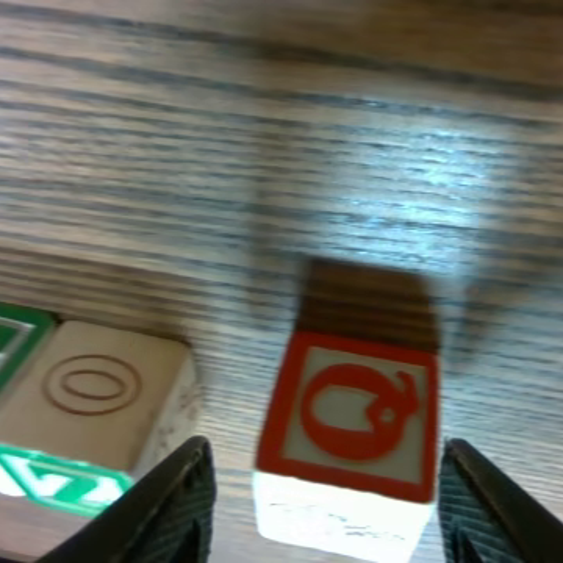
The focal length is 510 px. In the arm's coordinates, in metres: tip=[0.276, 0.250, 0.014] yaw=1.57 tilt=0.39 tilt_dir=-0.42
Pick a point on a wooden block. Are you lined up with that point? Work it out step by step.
Wooden block: pixel (344, 482)
Where the gripper would land: (322, 465)
Gap right in the image ≈ 0.005 m
Gap up in the image ≈ 0.012 m (measured in the arm's xy plane; from this camera angle, the point appears below the landing spot)
Image right, in the arm's axes = (cos(yaw), sin(yaw)) = (cos(1.57), sin(1.57)) = (0.001, 1.000)
Image up, in the arm's axes = (-sin(yaw), cos(yaw)) = (-1.000, 0.001)
Move = gap right · image right + gap up · image up = 0.005 · (0.001, 1.000) + 0.012 · (-1.000, 0.001) = (-0.012, 0.005) m
Goal = tip + move = (0.276, 0.250) + (-0.012, 0.005) = (0.264, 0.255) m
Length of the move = √((-0.012)² + 0.005²) = 0.013 m
Lined up (within 0.02 m)? 0.013 < 0.02, so yes
